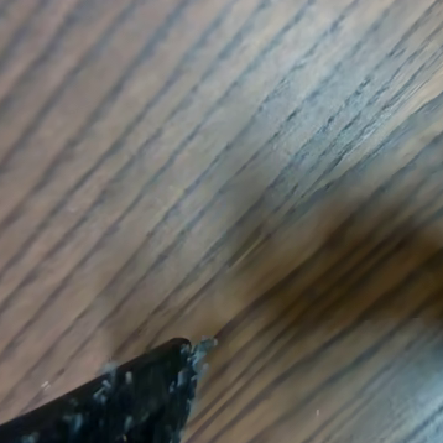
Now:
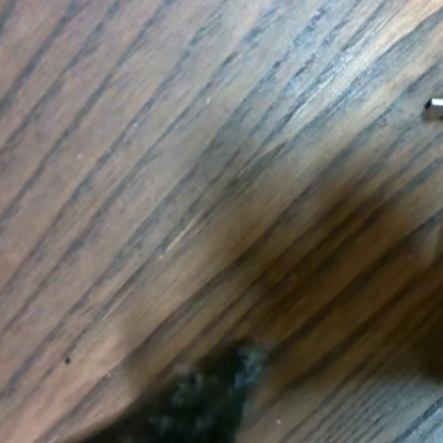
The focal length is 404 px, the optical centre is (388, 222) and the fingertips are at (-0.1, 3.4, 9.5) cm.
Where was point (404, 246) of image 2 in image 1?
[426, 266]
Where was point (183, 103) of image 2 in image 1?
[255, 148]
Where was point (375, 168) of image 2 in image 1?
[406, 202]
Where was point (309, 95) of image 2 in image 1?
[355, 144]
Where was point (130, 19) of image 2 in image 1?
[220, 81]
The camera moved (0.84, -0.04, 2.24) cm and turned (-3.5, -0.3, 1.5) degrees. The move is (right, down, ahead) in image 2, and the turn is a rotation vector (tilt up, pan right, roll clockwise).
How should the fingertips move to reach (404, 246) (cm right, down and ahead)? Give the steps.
Same point in image 1: (426, 266)
Lens distortion: small
Without the rotation = (426, 266) rotated by (3.5, 0.3, -1.5) degrees = (429, 240)
Parallax in x = 429 - 404 = 25 px
Pixels from centre = 429 - 388 = 41 px
Depth = (focal length × move right - pixels from centre × move ahead) / parallax = (404 × 0.84 - 41 × 2.24) / 25 = (339.36 - 91.84) / 25 = 247.52 / 25 = 9.9 cm
Right of the camera = (x - centre x) × depth / focal length = (404 - 388) × 9.9 / 404 = 0.4 cm
Down from the camera = (y - centre y) × depth / focal length = (246 - 222) × 9.9 / 404 = 0.6 cm
Offset = (right, down, depth) - fingertips = (0.4, 0.6, 9.9) - (-0.1, 3.4, 9.5) = (0.5, -2.8, 0.4) cm
Between the fingers? no
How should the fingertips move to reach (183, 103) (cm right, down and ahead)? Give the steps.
Same point in image 1: (255, 148)
Lens distortion: small
Without the rotation = (255, 148) rotated by (3.5, 0.3, -1.5) degrees = (253, 126)
Parallax in x = 253 - 183 = 70 px
Pixels from centre = 253 - 388 = -135 px
Depth = (focal length × move right - pixels from centre × move ahead) / parallax = (404 × 0.84 - (-135) × 2.24) / 70 = (339.36 - (-302.4)) / 70 = 641.76 / 70 = 9.2 cm
Right of the camera = (x - centre x) × depth / focal length = (183 - 388) × 9.2 / 404 = -4.7 cm
Down from the camera = (y - centre y) × depth / focal length = (103 - 222) × 9.2 / 404 = -2.7 cm
Offset = (right, down, depth) - fingertips = (-4.7, -2.7, 9.2) - (-0.1, 3.4, 9.5) = (-4.6, -6.1, -0.3) cm
Between the fingers? no
